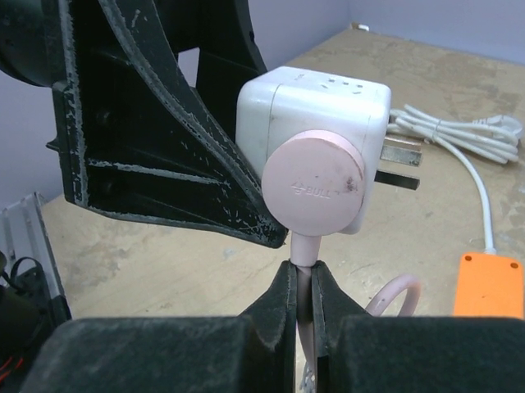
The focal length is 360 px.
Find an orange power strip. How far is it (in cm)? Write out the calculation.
Position in the image: (491, 273)
Edges: (458, 284), (523, 287)
Size in pixels = sqrt((523 - 458)^2 + (287 - 284)^2) = 65 px
Actual size ≈ 5.0 cm
Depth = focal length * actual size / size in pixels = 360 * 5.0 / 65 = 27.7 cm
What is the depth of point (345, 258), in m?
0.38
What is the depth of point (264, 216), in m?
0.14
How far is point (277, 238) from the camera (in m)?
0.15
